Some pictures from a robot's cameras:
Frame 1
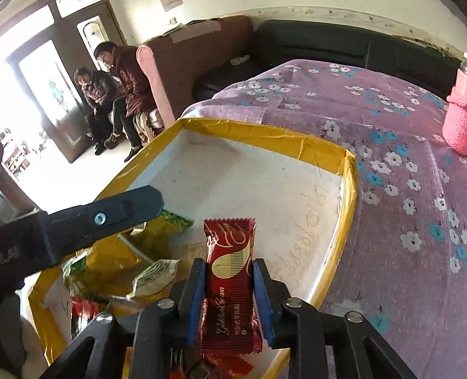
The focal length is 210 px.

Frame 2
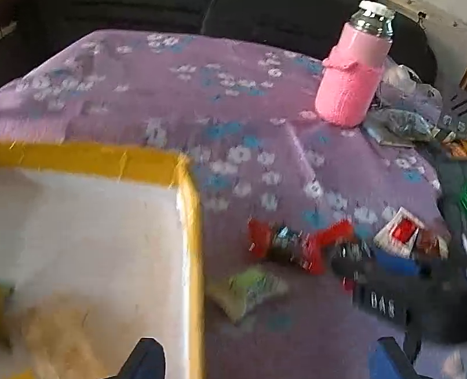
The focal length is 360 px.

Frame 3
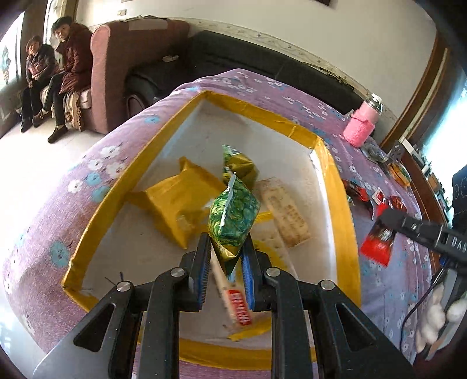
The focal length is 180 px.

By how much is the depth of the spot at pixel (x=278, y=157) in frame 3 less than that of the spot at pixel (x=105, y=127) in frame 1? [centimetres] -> 162.9 cm.
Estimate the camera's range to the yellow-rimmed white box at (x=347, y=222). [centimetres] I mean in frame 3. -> 17.0 cm.
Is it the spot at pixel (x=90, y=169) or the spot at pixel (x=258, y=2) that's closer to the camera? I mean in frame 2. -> The spot at pixel (x=90, y=169).
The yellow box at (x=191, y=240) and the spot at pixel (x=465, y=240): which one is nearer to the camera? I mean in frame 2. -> The spot at pixel (x=465, y=240).
